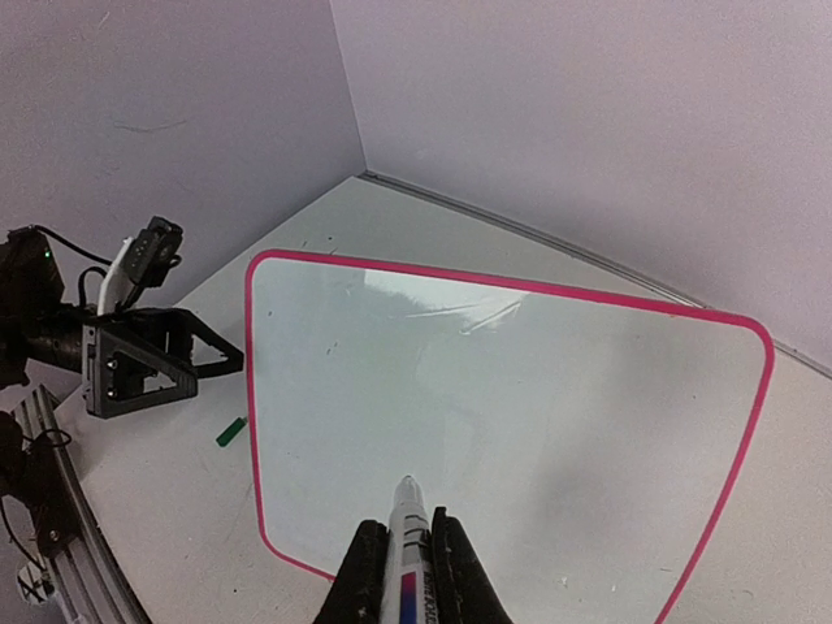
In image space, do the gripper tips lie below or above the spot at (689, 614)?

above

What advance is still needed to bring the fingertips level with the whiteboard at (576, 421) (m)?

approx. 0.128 metres

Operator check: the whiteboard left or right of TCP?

right

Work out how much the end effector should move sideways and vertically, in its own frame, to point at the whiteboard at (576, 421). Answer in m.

0.097 metres to the right, 0.077 metres down

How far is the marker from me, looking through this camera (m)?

approx. 0.062 metres

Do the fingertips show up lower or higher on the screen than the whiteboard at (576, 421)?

lower

